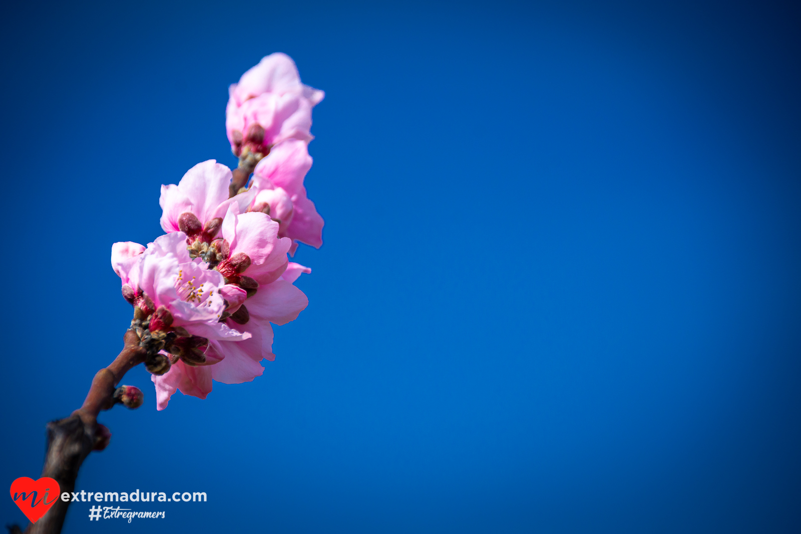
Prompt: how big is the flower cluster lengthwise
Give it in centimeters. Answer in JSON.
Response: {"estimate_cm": 10.2}

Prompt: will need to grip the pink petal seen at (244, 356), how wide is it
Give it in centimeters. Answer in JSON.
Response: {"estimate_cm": 1.8}

